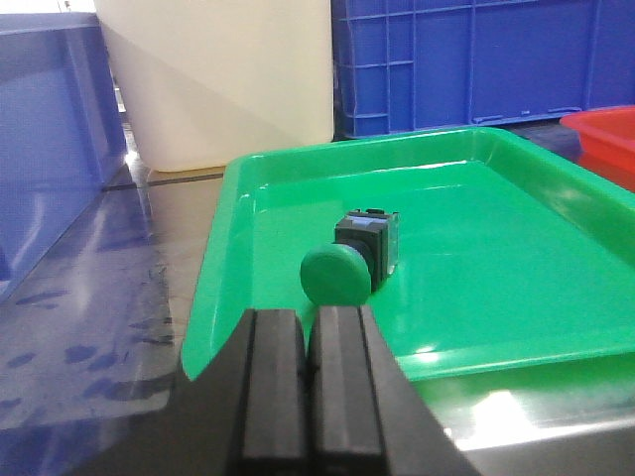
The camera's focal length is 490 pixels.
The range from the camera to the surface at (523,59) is 55.2 centimetres.
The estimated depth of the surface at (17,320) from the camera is 29.4 centimetres.
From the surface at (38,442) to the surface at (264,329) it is 16.7 centimetres.
